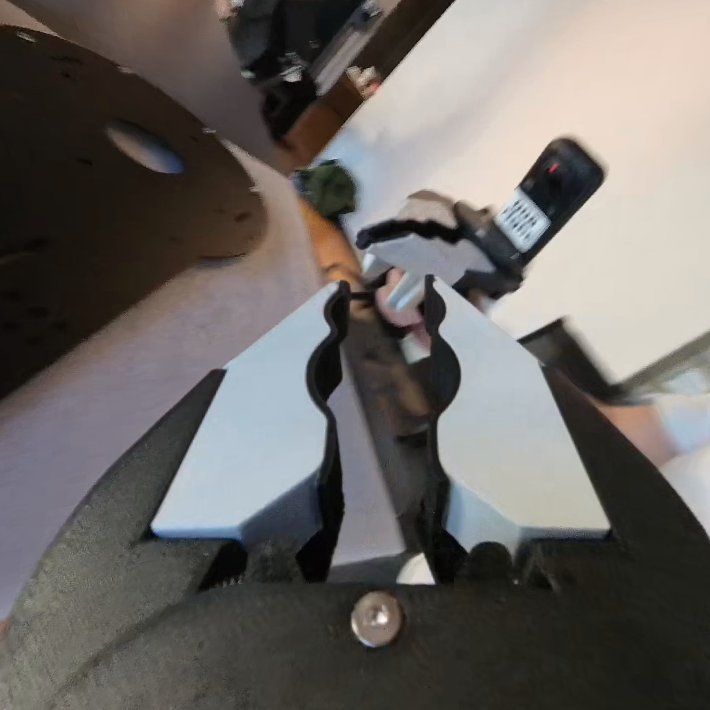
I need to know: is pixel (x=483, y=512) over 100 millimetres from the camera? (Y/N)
N.
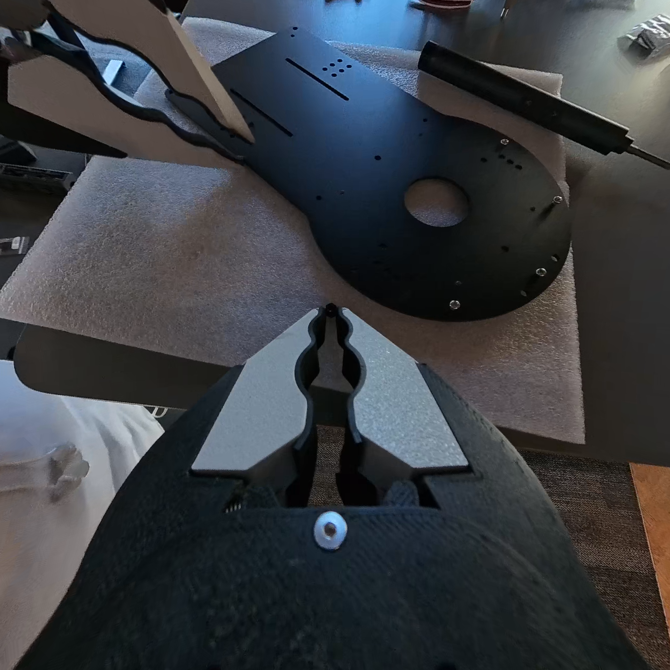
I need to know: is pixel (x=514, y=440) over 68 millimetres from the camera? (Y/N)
Y.
